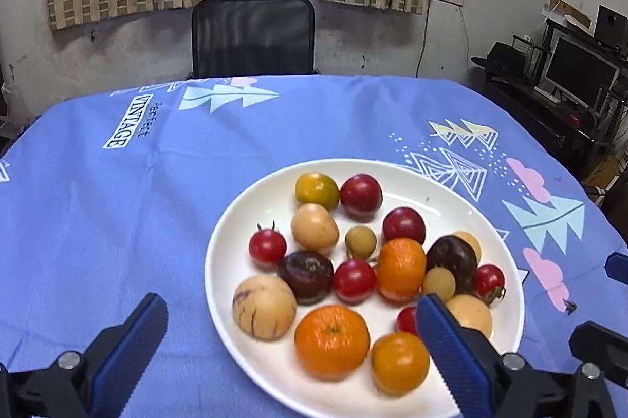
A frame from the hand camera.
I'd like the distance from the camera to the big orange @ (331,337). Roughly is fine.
17 cm.
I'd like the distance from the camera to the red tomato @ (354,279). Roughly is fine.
21 cm.
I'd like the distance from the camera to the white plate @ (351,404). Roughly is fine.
16 cm.
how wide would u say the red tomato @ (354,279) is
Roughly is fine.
3 cm.
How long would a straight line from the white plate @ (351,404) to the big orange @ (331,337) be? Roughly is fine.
5 cm.
